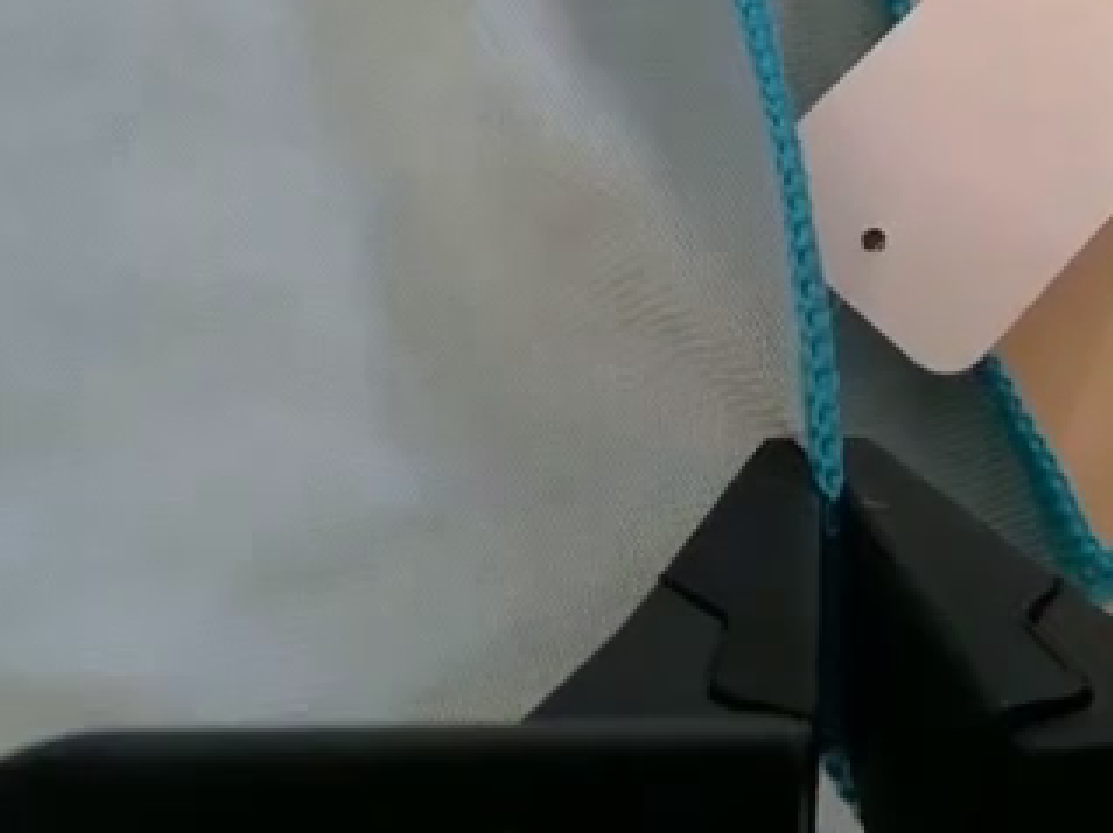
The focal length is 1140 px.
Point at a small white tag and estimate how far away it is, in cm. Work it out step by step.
Position in the image: (1006, 117)
Opposite edges: (877, 47), (1090, 239)
Size in the image = sqrt((1090 - 877)^2 + (239 - 47)^2) = 287 px
True size: about 3.7 cm
Distance from the camera = focal length * true size / size in the image = 1140 * 3.7 / 287 = 14.7 cm
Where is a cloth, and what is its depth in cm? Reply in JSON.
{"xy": [204, 334], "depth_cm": 14.9}
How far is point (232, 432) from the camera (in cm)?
14.6
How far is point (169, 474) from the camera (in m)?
0.14
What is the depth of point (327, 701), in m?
0.14
